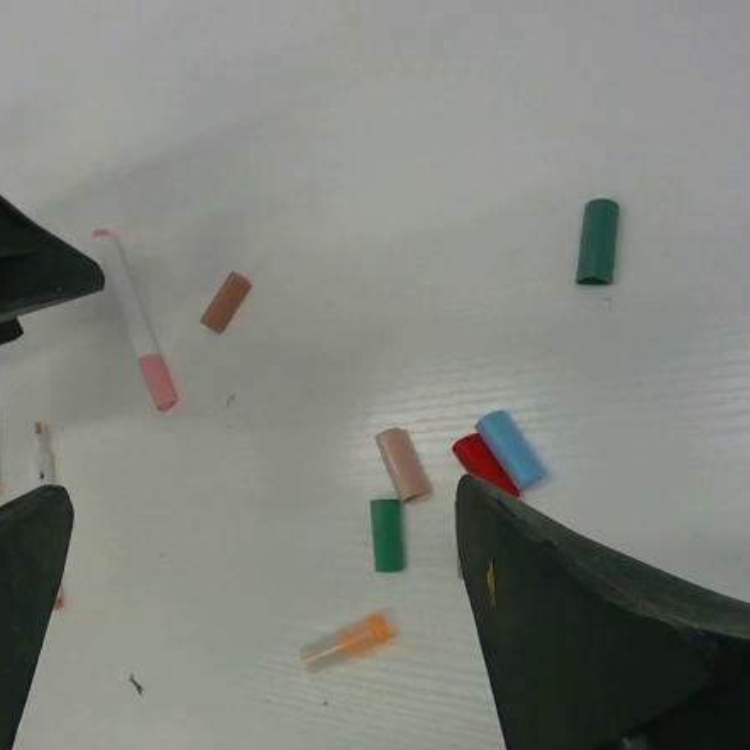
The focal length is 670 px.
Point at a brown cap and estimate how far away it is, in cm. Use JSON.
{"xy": [410, 481], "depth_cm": 27.7}
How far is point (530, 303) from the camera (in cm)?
26.3
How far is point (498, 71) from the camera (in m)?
0.280
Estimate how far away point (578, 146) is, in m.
0.259
